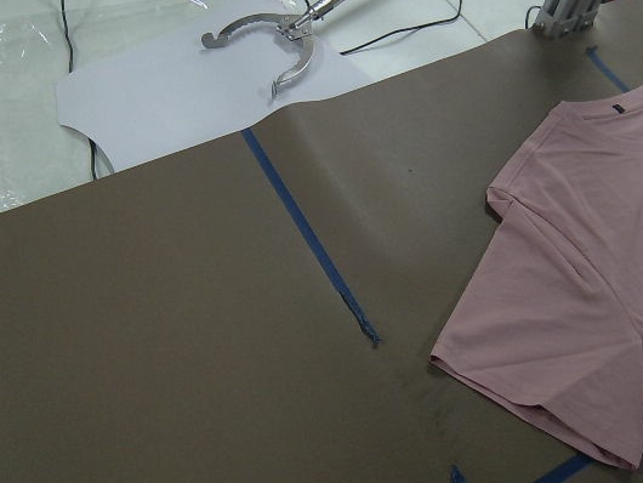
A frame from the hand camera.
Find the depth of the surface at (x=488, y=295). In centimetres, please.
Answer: 47.5 centimetres
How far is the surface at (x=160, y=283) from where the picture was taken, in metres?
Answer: 0.466 metres
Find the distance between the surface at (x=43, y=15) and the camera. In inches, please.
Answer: 30.7 inches
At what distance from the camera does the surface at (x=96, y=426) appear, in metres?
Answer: 0.404 metres
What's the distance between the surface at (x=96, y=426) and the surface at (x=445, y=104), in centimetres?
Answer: 44.1 centimetres
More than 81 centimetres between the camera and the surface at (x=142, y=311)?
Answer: No
